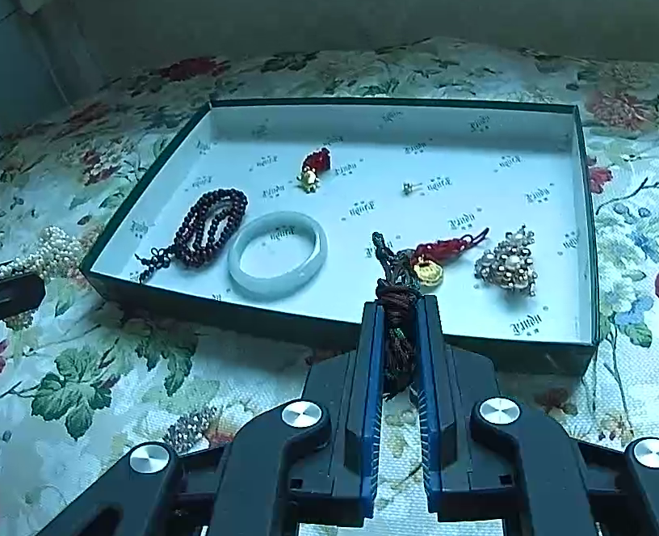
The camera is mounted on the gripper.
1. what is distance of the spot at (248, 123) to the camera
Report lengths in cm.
44.5 centimetres
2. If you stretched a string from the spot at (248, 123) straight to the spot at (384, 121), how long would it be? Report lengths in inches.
5.2 inches
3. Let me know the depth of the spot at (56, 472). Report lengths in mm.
263 millimetres
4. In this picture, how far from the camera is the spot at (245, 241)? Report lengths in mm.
352 millimetres
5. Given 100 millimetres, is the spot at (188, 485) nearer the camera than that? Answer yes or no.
yes
